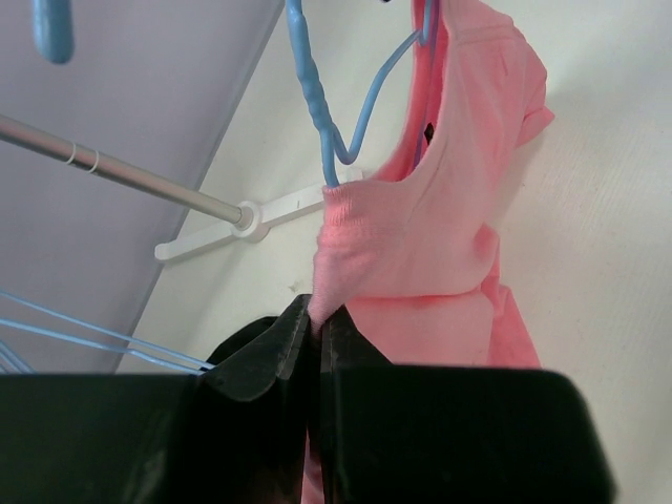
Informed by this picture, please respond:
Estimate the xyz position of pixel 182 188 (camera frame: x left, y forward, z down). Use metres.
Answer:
(0.177, 0.483, -0.082)

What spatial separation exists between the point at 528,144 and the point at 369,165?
0.634 ft

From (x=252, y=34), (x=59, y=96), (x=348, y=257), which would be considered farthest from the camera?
(x=252, y=34)

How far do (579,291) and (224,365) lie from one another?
1.356 feet

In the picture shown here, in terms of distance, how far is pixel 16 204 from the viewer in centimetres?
52.0

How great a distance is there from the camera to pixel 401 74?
55.5 centimetres

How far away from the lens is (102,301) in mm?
661

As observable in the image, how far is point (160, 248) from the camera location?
2.192 ft

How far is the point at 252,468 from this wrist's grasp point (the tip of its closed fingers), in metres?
0.09

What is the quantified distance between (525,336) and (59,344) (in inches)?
25.86

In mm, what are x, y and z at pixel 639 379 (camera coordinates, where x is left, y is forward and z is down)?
(-276, 364, 109)

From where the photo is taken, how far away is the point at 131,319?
0.70m

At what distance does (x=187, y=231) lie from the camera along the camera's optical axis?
684 mm

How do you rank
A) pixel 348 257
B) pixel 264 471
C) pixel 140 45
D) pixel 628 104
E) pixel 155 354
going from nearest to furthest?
pixel 264 471
pixel 348 257
pixel 628 104
pixel 140 45
pixel 155 354

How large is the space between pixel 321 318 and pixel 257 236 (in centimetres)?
48.7

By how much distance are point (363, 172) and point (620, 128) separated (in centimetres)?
28.5

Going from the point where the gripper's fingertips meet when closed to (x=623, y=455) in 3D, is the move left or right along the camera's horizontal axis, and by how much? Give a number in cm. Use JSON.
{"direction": "right", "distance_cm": 2.7}

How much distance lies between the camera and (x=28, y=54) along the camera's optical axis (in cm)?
47.6

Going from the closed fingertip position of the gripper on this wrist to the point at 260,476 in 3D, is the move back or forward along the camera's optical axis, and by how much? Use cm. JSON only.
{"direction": "back", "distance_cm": 7.9}

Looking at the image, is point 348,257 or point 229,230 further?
point 229,230

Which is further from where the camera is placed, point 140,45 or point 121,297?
point 121,297

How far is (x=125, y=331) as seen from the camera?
701mm

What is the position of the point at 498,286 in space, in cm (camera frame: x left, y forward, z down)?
(-17.5, 43.1, 2.9)

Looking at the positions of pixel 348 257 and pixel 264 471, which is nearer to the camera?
pixel 264 471

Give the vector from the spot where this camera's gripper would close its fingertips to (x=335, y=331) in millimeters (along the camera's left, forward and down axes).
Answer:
(-6, -42, 2)

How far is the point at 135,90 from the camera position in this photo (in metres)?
0.58

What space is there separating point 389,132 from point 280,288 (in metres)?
0.26
